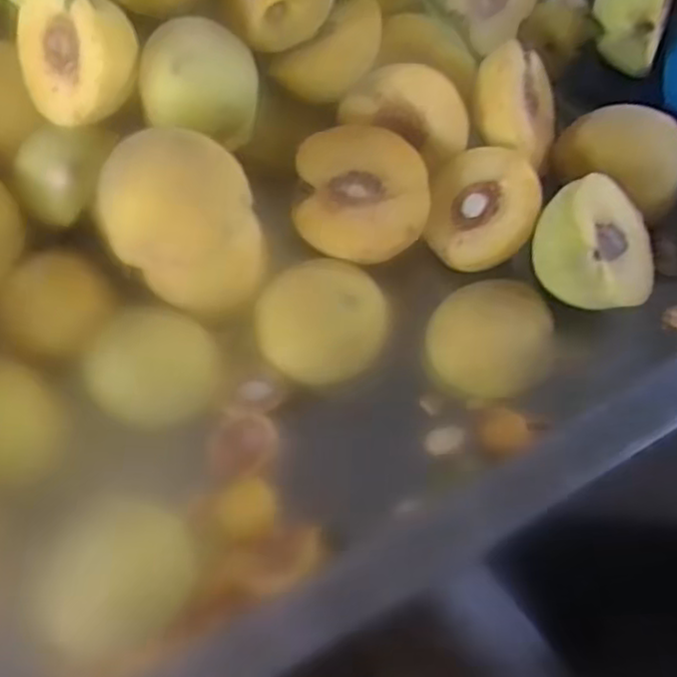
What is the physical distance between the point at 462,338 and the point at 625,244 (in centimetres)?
9.4

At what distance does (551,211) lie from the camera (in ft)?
1.129

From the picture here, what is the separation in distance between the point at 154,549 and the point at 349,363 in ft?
0.409

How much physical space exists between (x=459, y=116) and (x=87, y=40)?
18.8 cm

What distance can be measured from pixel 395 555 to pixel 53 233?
23.7 cm

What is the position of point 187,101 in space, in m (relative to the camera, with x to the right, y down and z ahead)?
(-0.074, -0.116, 0.344)

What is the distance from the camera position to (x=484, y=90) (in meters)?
0.370

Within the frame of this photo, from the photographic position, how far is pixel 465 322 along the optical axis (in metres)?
0.343

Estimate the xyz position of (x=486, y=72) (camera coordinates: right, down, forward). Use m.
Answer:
(0.077, -0.139, 0.368)

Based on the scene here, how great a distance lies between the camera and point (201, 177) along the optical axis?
1.052 feet

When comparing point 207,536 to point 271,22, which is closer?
point 207,536

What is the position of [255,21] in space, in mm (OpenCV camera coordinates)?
(-42, -158, 353)

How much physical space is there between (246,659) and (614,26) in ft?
1.255

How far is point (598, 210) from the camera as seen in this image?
342mm

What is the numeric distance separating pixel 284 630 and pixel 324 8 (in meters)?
0.297

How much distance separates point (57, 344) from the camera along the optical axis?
0.353 metres

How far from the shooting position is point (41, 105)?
36.3 cm

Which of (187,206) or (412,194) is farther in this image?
(412,194)

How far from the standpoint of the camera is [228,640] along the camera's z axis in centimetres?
29.0

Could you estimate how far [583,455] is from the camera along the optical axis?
28.5 centimetres
